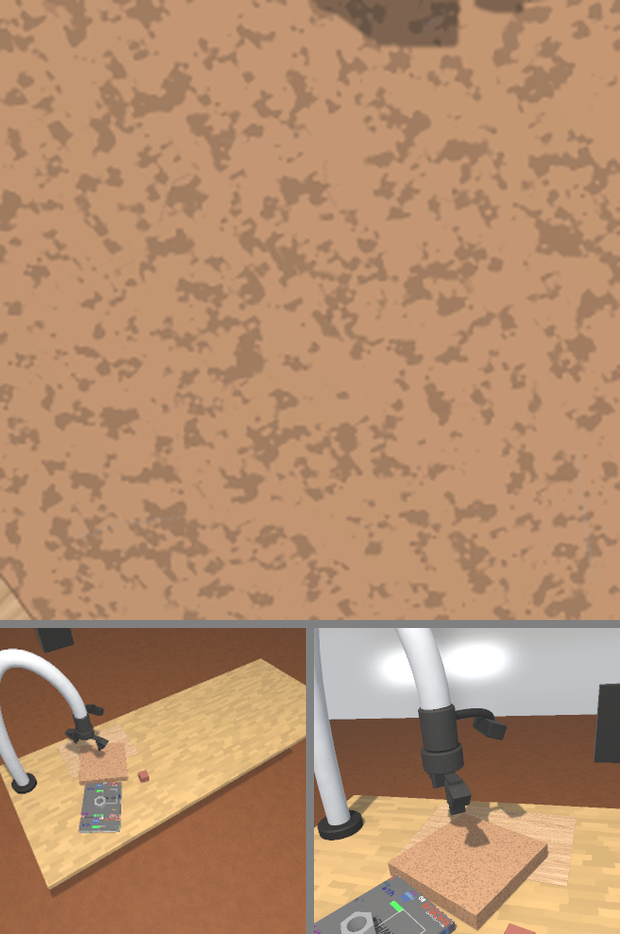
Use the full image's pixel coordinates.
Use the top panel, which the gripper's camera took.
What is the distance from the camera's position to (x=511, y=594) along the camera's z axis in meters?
0.217

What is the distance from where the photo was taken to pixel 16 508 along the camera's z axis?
0.211 meters

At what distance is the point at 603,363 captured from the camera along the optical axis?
0.204 meters

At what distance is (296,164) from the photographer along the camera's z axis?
0.633ft
